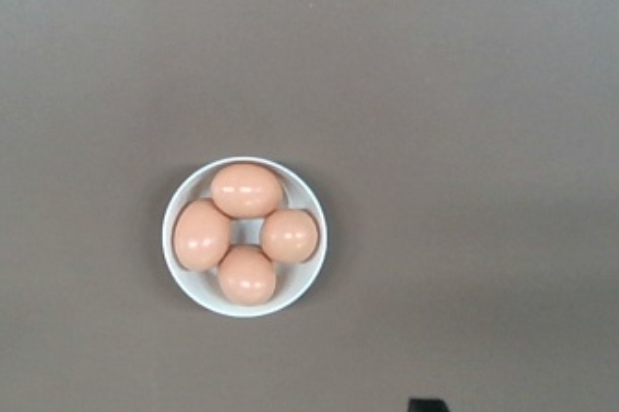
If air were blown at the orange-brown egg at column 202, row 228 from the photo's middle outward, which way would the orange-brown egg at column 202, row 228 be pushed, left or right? left
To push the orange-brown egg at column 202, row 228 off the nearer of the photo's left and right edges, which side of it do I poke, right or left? right
